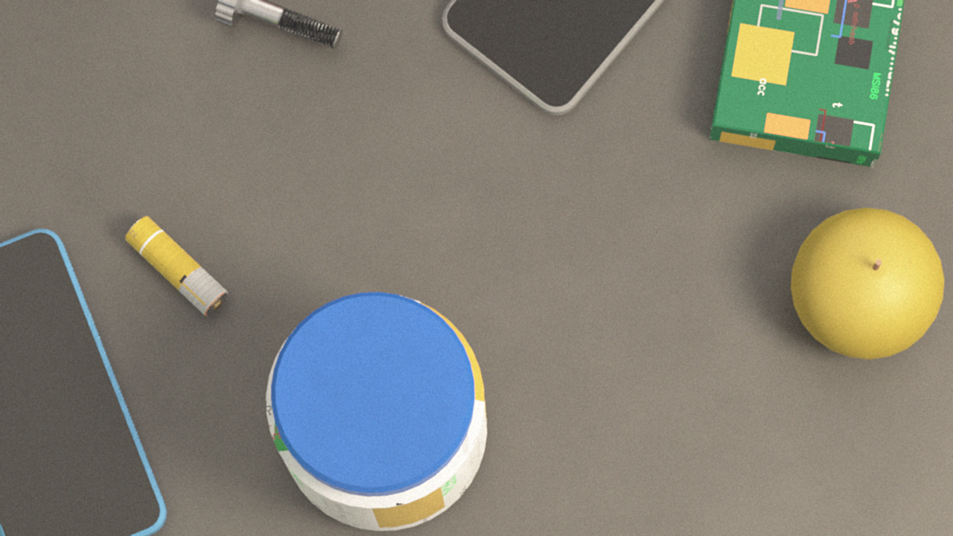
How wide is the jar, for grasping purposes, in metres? 0.09
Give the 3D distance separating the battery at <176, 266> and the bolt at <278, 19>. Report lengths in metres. 0.12
